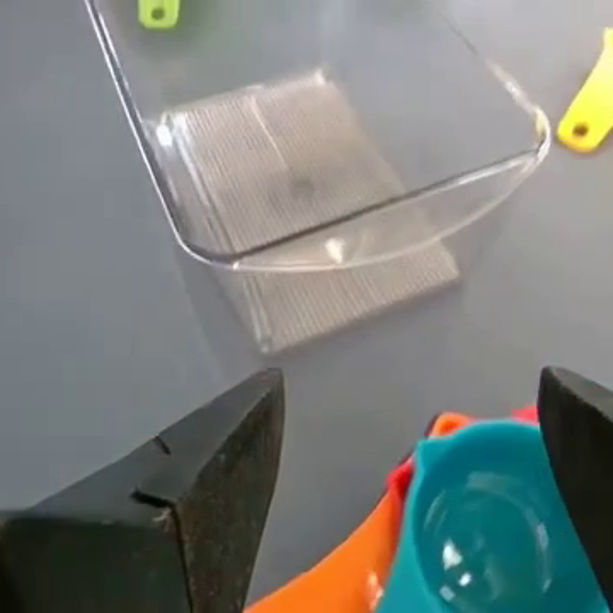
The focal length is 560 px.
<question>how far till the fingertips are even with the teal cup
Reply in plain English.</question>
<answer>The forward offset of the teal cup from the gripper's fingertips along the gripper's pointing direction is 50 millimeters.</answer>
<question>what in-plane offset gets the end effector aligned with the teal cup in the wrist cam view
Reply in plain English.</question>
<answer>For the TCP to aim directly at the teal cup, the required in-plane correction is 29 millimeters right and 90 millimeters down.</answer>
